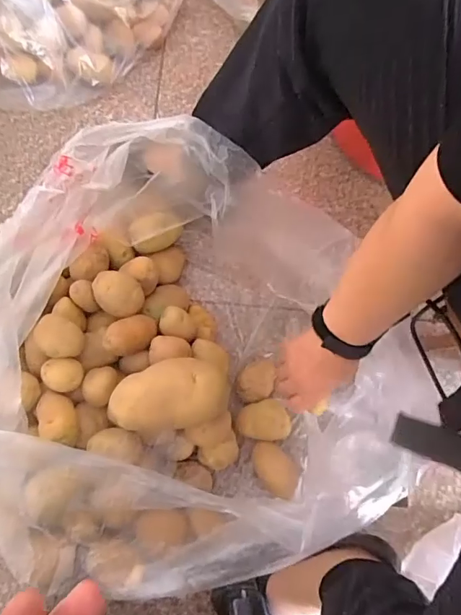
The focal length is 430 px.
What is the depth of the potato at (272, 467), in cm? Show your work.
Edge pixels: (255, 444), (293, 495)
Real span ≈ 8.7 cm
Span in pixels = sqrt((293 - 255)^2 + (495 - 444)^2) = 64 px
Depth = focal length * real span / span in pixels = 430 * 8.7 / 64 = 58.5 cm
